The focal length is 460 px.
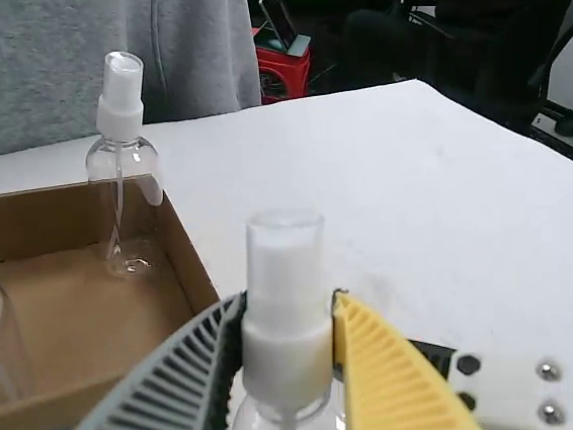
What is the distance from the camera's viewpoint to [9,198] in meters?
0.295

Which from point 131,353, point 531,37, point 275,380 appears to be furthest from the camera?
point 531,37

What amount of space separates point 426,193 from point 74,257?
1.023 feet

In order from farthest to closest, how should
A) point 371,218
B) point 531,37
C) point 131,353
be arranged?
1. point 531,37
2. point 371,218
3. point 131,353

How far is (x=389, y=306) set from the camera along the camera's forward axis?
1.044 ft

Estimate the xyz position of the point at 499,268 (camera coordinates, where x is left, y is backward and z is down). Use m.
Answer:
(-0.173, -0.365, 0.043)

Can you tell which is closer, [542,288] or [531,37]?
[542,288]

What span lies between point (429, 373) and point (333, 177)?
0.364 meters

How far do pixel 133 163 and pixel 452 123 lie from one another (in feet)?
1.441

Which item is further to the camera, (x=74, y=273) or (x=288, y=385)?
(x=74, y=273)

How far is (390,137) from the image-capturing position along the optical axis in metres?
0.530

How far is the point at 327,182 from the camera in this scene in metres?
0.438

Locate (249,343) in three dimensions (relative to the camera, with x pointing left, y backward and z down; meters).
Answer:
(0.009, -0.109, 0.031)

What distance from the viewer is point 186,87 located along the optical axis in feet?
1.686

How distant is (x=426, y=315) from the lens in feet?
1.033

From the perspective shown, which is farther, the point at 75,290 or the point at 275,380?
the point at 75,290

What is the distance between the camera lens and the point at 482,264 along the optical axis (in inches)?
14.42

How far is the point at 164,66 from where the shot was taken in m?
0.496

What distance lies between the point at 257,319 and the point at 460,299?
0.261 m

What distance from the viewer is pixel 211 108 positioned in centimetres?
53.0

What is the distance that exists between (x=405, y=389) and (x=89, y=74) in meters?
0.442

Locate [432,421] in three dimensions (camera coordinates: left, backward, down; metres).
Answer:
(-0.025, -0.078, 0.036)

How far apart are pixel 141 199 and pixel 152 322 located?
79 mm
